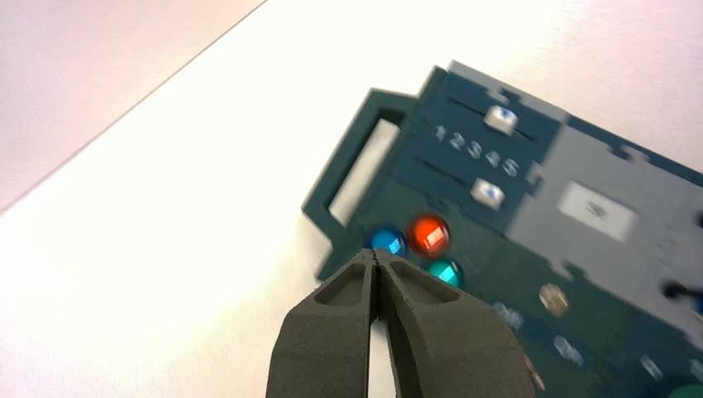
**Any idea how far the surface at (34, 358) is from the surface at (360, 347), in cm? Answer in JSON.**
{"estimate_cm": 49.9}

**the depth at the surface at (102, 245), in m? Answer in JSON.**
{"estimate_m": 0.403}

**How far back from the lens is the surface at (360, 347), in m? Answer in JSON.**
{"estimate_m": 0.071}

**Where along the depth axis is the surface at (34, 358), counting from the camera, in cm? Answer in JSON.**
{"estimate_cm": 39.4}

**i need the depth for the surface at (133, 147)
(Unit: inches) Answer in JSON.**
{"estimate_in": 16.4}

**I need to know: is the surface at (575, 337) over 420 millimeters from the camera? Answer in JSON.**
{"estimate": false}

